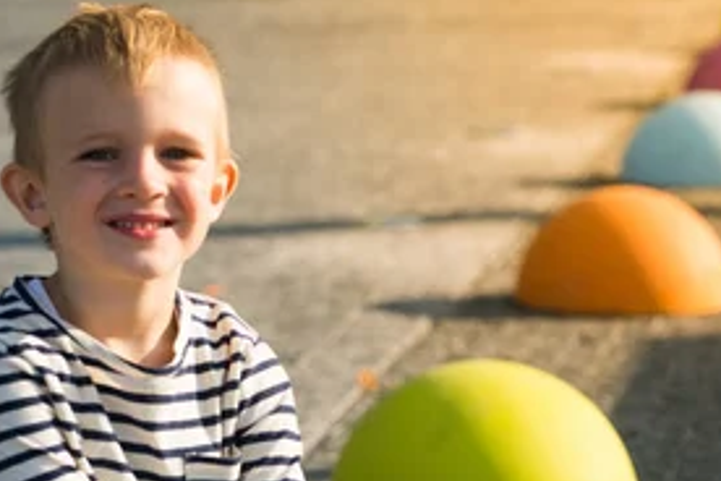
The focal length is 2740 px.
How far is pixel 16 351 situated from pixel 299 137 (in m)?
10.6

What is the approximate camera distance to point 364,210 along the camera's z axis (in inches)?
445

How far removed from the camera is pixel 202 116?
344cm

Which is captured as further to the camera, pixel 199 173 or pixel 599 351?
pixel 599 351

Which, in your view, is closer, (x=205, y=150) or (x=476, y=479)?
(x=205, y=150)

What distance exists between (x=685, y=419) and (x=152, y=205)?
4019mm

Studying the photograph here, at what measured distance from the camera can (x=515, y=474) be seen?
19.5ft

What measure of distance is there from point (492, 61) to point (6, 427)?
1485 cm

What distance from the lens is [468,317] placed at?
8.74m

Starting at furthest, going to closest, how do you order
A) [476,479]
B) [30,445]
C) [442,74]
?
[442,74]
[476,479]
[30,445]

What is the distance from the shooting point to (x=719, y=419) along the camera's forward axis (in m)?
7.24

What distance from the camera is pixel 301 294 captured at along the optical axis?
9175mm

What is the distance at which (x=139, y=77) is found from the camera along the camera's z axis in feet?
11.1

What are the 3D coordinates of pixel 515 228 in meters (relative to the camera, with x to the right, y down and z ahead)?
(0.61, -0.05, 10.71)

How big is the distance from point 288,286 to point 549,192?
2.76 meters

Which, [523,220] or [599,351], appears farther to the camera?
[523,220]

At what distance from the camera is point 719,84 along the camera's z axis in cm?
1476

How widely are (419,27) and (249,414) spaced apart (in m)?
17.7

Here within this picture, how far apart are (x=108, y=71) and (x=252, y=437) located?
1.69 ft

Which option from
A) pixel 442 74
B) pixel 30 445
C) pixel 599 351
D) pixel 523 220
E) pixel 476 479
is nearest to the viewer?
pixel 30 445

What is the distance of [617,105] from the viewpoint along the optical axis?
1534 centimetres

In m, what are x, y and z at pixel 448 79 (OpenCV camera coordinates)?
(0.54, -0.99, 16.94)

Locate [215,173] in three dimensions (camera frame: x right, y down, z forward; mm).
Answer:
(-186, -85, 3516)
